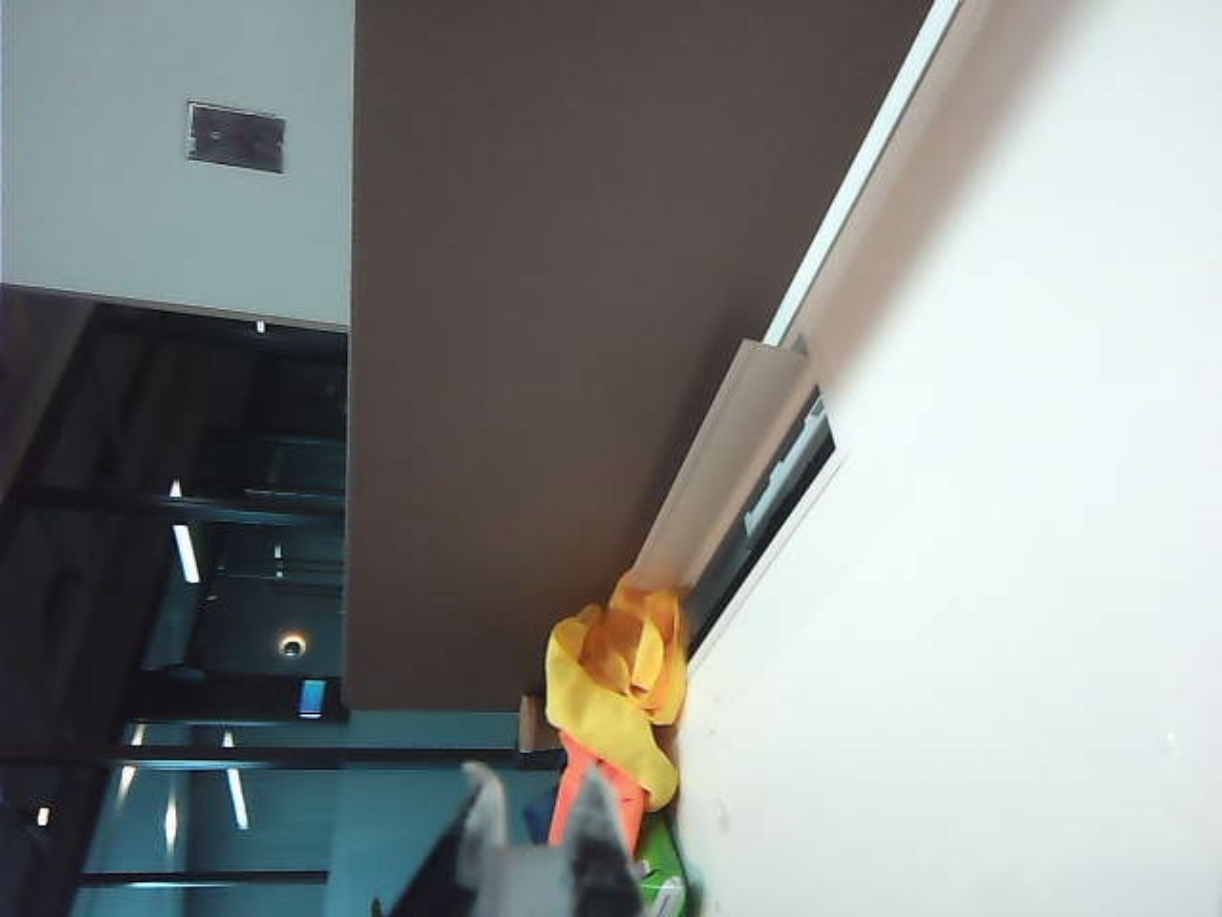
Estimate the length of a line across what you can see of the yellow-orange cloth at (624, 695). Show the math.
Real size ≈ 14.0 cm
Edges: (548, 695), (684, 695)
Apparent size = 684 - 548 = 136 px
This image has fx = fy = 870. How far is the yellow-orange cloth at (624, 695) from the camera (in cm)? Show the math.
Distance = focal length × real size / apparent size = 870 × 14.0 / 136 = 89.6 cm
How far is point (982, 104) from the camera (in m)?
0.483
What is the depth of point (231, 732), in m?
4.846
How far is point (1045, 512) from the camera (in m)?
0.411
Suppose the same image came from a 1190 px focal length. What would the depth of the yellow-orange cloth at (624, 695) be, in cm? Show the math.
Distance = focal length × real size / apparent size = 1190 × 14.0 / 136 = 122.5 cm
